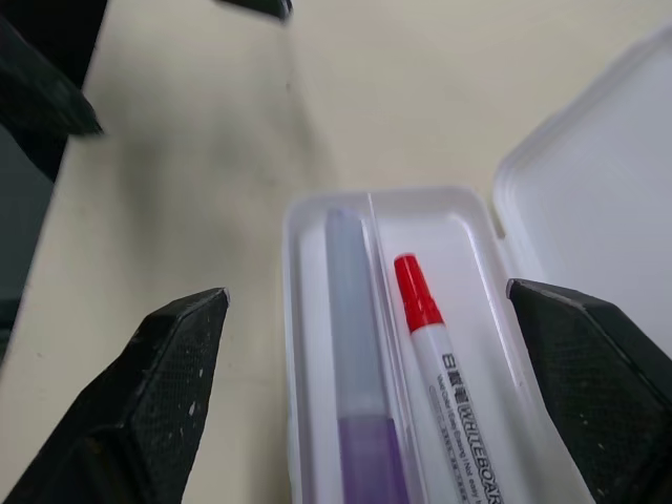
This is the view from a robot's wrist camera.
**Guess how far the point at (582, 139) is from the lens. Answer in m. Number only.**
0.155

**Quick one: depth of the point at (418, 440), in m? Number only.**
0.154

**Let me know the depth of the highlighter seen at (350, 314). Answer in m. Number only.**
0.177

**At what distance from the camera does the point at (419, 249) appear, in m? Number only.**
0.196

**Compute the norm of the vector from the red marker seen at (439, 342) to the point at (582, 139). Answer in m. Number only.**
0.095

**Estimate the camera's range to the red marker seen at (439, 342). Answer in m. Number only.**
0.165

